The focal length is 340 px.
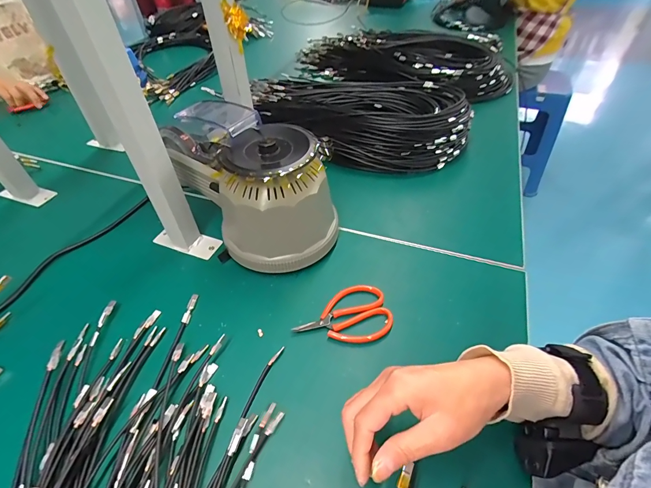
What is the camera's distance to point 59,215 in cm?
55.0

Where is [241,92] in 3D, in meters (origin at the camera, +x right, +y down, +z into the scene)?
(-0.124, -0.223, 0.506)

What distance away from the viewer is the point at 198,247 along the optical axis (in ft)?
1.630

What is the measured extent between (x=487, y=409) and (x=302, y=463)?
0.561ft

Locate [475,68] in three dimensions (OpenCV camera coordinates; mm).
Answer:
(355, -415, 811)

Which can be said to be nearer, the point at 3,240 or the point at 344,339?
the point at 344,339

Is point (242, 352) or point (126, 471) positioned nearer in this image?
point (126, 471)

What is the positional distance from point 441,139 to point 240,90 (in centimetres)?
34.1

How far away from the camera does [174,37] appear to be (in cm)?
113.4

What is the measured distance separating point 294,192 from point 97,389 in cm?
29.3

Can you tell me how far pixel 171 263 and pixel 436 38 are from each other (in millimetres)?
906

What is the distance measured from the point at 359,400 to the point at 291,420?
0.311 feet

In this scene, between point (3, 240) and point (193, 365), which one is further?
point (3, 240)

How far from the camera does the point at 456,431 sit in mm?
240

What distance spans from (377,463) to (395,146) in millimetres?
483

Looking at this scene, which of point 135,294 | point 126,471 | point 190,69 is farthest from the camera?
point 190,69

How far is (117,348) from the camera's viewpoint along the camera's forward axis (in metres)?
0.387

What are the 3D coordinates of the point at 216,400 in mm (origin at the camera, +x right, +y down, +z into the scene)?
(-109, 157, 345)

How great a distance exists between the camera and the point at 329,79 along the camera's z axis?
3.005 ft

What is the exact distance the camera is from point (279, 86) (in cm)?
78.0

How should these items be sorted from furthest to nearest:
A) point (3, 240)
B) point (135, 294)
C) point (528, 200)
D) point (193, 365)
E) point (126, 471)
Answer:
point (528, 200), point (3, 240), point (135, 294), point (193, 365), point (126, 471)

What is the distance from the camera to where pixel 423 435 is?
9.49 inches

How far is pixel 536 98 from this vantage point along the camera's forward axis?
1446 mm
